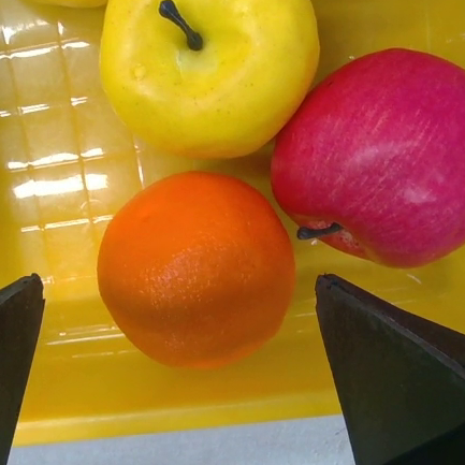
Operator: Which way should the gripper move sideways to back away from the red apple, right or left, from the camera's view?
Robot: left
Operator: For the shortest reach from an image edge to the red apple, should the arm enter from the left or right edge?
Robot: right
